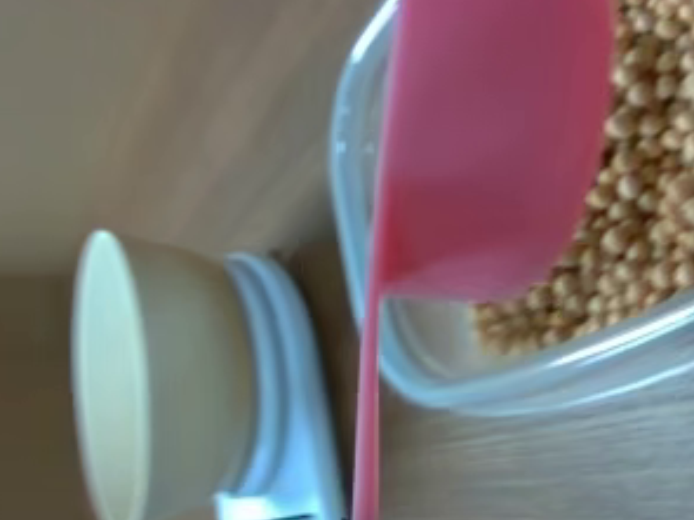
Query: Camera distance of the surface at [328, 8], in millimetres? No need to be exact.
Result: Roughly 404 mm
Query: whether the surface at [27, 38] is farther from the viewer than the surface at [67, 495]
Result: No
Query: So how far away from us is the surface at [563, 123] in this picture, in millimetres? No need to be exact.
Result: Roughly 118 mm
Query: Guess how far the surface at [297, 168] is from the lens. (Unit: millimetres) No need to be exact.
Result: Roughly 443 mm
